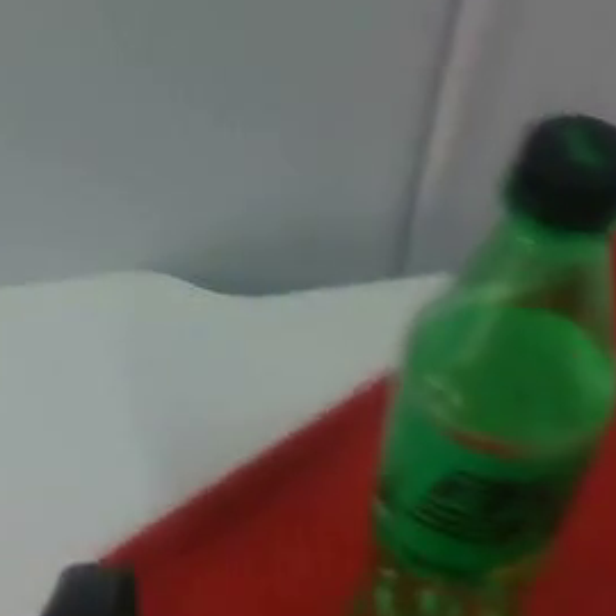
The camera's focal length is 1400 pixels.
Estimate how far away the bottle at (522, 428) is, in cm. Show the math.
Actual span ≈ 5.6 cm
Edges: (398, 382), (592, 455)
Span in pixels = √((592 − 398)² + (455 − 382)²) = 207 px
Distance = focal length × actual span ÷ span in pixels = 1400 × 5.6 ÷ 207 = 37.9 cm
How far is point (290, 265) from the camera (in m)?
0.677
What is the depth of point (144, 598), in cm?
51.8
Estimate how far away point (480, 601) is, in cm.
43.6
